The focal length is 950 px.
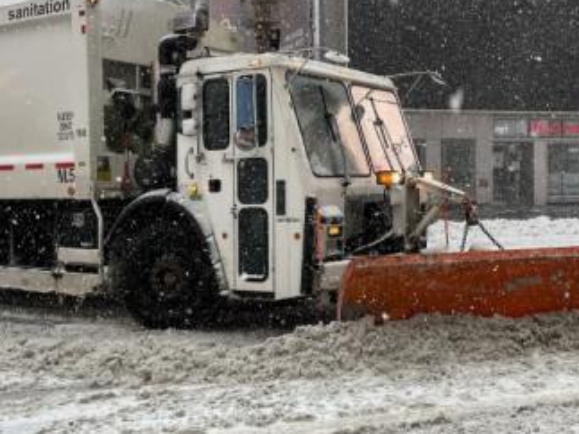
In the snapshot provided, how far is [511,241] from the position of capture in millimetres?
19139

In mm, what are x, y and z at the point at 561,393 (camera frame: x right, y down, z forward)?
(1678, 1087, 5881)

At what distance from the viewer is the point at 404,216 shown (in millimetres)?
8527

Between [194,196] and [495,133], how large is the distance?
23854 mm

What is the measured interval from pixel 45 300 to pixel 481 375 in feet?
21.9

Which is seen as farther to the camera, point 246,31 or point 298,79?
point 246,31

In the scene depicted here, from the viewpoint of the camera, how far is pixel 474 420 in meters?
5.36

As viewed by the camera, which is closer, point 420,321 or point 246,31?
point 420,321

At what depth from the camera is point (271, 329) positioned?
28.8 ft

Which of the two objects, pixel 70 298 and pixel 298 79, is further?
pixel 70 298

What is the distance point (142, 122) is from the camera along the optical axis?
370 inches

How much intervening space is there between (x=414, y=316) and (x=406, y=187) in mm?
1706

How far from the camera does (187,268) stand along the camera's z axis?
8.50 meters

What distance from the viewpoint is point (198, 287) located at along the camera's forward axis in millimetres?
8464

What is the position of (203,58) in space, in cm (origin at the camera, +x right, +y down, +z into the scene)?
(-80, -147, 884)

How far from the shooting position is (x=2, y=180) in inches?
397

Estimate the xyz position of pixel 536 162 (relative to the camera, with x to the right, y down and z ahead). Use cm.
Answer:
(831, -184, 3189)

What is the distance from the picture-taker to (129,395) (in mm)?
6168

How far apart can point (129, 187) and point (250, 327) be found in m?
1.81

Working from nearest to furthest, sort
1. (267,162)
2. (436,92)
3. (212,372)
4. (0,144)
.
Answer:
(212,372), (267,162), (0,144), (436,92)

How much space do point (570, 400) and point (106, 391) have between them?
2.94 meters

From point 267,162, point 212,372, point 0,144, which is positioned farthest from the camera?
point 0,144

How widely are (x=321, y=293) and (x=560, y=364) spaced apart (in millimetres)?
2004
